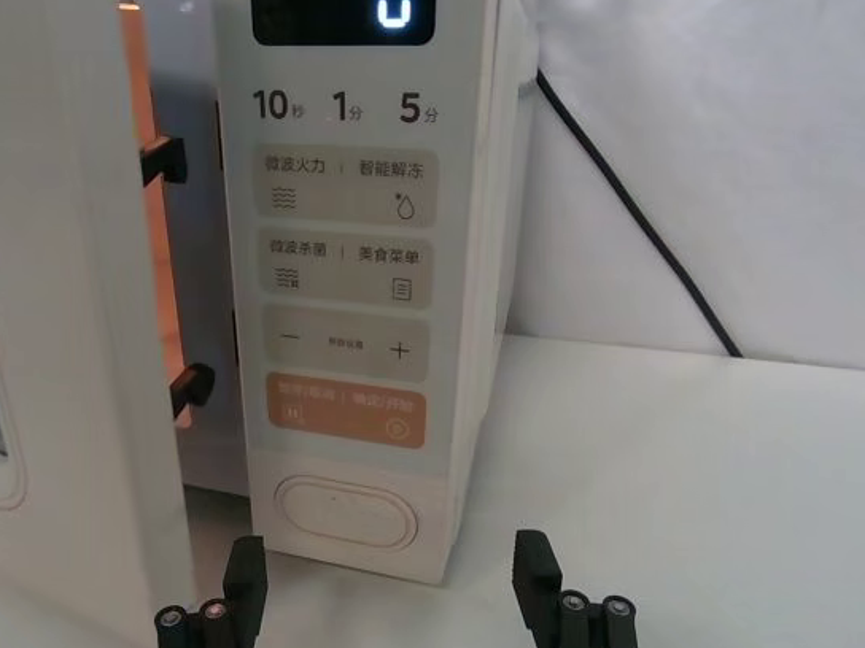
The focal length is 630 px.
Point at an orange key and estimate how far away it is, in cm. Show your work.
Pixel: (349, 408)
Endpoints: (267, 397), (426, 422)
Size in pixels = sqrt((426 - 267)**2 + (422 - 397)**2) = 161 px
Actual size ~ 5.9 cm
Distance = focal length * actual size / size in pixels = 630 * 5.9 / 161 = 23.1 cm
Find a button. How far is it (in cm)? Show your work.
Pixel: (349, 515)
Endpoints: (275, 497), (417, 526)
Size in pixels = sqrt((417 - 275)**2 + (526 - 497)**2) = 145 px
Actual size ~ 5.8 cm
Distance = focal length * actual size / size in pixels = 630 * 5.8 / 145 = 25.2 cm
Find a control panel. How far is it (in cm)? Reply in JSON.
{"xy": [349, 262], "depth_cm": 20.1}
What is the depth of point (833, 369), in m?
0.46
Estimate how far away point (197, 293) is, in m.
0.23
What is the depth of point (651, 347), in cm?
49.3
